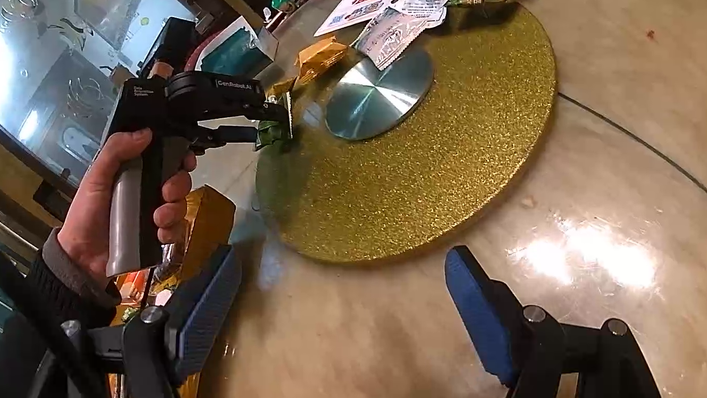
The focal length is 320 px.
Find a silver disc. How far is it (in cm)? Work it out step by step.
Location: (370, 101)
Edges: (335, 135), (421, 49)
Apparent size = sqrt((421 - 335)**2 + (135 - 49)**2) = 122 px
True size ~ 11.3 cm
Distance from the camera = focal length * true size / apparent size = 320 * 11.3 / 122 = 29.6 cm
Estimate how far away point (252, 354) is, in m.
0.233
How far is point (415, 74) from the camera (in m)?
0.262
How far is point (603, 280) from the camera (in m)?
0.115
